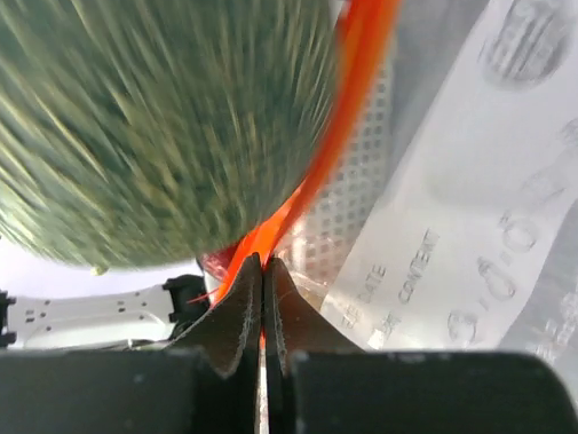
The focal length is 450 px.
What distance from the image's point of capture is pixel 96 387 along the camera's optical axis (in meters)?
0.03

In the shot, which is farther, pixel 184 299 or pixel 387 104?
pixel 184 299

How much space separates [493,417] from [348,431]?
10 millimetres

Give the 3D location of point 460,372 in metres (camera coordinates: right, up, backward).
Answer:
(0.013, -0.011, -0.034)

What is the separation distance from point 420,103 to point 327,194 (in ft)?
0.32

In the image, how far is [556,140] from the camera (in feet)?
0.80

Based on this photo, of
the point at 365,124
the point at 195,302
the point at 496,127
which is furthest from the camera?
the point at 195,302

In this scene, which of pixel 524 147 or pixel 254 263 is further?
pixel 524 147

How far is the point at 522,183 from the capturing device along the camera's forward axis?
0.876 feet

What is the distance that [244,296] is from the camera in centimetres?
10.6

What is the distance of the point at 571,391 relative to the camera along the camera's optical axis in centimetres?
25.6

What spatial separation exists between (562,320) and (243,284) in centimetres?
22.0

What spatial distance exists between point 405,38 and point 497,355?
0.34 meters

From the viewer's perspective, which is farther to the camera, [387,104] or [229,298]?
[387,104]

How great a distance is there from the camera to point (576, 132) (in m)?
0.23

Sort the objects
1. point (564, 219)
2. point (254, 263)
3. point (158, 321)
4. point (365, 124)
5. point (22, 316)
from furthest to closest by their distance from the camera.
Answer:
1. point (158, 321)
2. point (22, 316)
3. point (365, 124)
4. point (564, 219)
5. point (254, 263)

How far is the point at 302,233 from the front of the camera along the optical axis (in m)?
0.30

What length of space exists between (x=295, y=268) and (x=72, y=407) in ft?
0.92

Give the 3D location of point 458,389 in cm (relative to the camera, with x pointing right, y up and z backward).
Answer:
(1.2, -1.2, -3.3)

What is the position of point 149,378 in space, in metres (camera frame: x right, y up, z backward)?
(-0.010, -0.012, -0.032)

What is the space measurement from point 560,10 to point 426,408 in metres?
0.27

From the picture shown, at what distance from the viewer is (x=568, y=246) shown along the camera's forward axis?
24.7 centimetres

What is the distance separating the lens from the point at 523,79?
0.26 m
